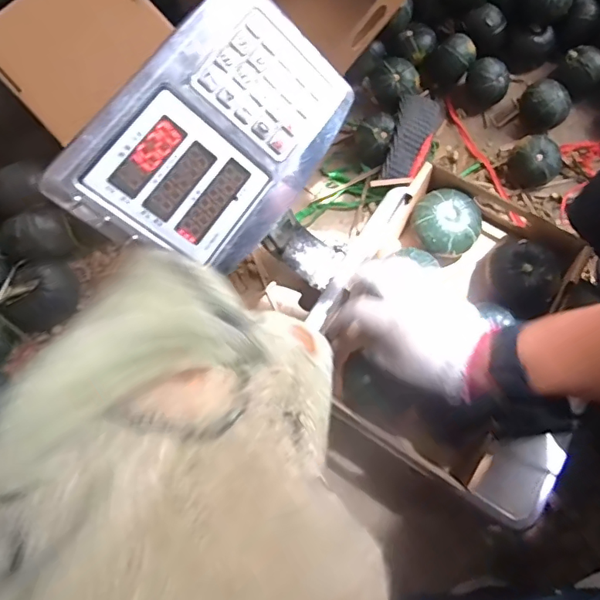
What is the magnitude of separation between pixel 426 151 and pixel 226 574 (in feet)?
2.125

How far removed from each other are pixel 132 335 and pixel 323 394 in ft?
0.498

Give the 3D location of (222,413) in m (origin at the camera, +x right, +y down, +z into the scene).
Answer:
(-0.032, 0.047, 0.239)

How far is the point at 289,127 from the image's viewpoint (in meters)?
0.450

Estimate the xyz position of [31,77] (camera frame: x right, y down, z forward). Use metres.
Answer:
(-0.355, -0.301, 0.693)

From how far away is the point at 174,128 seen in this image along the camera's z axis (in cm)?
41.5

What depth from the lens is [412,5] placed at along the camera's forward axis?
2.337ft

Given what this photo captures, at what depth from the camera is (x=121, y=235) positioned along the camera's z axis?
417 millimetres

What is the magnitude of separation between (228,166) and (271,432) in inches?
10.15

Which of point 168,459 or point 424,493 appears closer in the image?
point 168,459

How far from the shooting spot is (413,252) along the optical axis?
589 millimetres

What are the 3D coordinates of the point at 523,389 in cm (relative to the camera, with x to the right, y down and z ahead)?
(19.1, 7.4, 42.7)

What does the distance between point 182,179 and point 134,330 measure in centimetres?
23.7

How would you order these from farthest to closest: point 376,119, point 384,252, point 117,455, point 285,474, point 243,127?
1. point 376,119
2. point 384,252
3. point 243,127
4. point 285,474
5. point 117,455

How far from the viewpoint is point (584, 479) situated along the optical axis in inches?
23.57

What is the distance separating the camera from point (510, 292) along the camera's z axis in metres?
0.554

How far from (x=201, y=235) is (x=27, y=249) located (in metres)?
0.427

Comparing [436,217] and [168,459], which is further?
[436,217]

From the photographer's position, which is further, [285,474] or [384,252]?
[384,252]

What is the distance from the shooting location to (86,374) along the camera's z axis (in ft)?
0.679

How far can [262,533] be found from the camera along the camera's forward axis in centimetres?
21.9

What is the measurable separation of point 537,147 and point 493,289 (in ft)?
0.829

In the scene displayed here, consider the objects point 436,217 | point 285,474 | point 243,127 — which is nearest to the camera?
point 285,474
